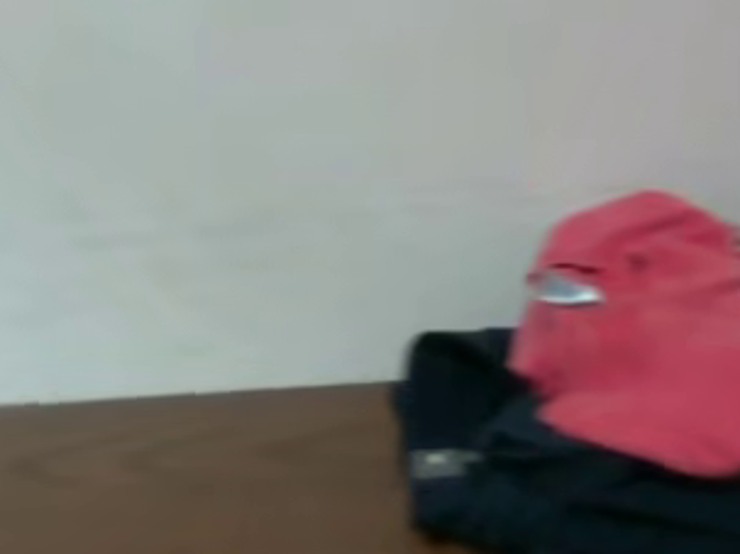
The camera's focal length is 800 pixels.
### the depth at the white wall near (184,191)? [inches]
24.1 in

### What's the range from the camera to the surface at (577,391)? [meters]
0.399 m

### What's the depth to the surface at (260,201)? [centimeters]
61.0 cm

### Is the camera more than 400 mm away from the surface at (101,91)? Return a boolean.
True

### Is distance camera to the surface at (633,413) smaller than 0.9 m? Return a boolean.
True

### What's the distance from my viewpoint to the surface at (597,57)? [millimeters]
559 mm

